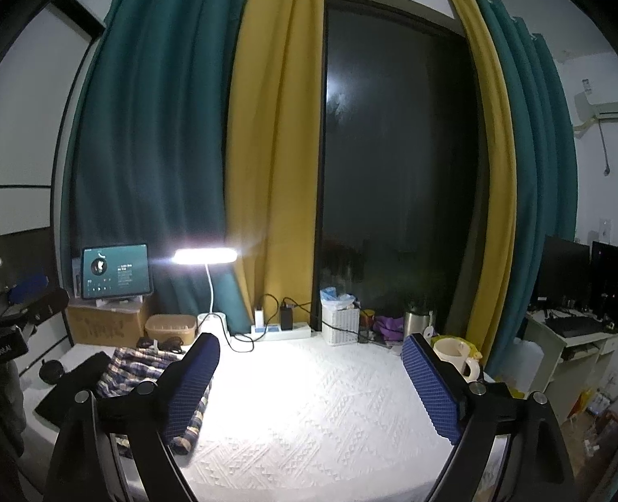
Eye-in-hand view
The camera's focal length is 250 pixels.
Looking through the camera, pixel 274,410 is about 42 cm away.
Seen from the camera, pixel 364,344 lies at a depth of 70 cm.
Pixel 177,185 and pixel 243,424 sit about 64 cm from each other.
